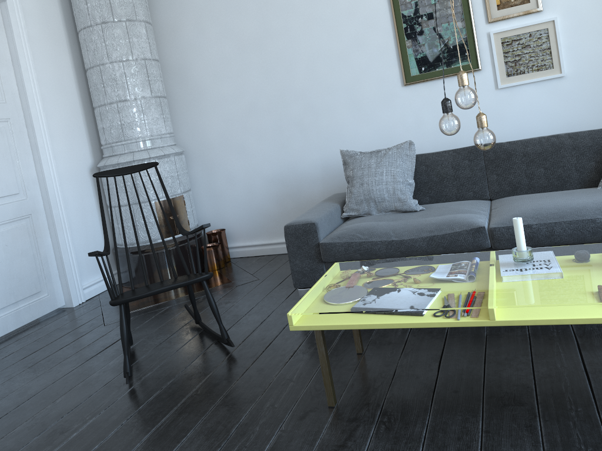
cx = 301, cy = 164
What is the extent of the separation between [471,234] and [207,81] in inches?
106

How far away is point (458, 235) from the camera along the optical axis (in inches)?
109

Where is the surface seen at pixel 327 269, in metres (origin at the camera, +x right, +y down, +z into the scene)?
(0.16, 0.63, 3.10)

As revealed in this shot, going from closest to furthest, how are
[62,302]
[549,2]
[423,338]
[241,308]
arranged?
[423,338]
[241,308]
[549,2]
[62,302]

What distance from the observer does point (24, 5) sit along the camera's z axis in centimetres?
398

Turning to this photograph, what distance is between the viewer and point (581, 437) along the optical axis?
5.05 feet

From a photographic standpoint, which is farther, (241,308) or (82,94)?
(82,94)

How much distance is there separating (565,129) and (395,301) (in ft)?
24.8

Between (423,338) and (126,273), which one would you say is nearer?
(423,338)

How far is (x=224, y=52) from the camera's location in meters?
4.42

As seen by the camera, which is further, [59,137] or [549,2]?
[59,137]

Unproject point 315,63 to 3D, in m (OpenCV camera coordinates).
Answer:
(0.12, -0.80, 4.15)

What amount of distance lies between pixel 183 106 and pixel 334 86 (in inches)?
56.1

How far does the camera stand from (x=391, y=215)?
3.31 metres

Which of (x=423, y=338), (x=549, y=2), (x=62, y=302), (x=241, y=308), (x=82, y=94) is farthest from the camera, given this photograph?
(x=82, y=94)

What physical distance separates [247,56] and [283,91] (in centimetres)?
44

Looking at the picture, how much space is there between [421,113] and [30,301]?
10.4 ft

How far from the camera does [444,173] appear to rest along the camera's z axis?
11.5 ft

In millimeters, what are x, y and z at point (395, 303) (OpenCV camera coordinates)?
(1910, 2838, 10479)

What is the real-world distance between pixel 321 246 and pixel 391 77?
156 cm

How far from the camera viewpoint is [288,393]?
2105 millimetres

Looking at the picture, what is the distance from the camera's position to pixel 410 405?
1.86 meters

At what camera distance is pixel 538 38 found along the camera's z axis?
356cm
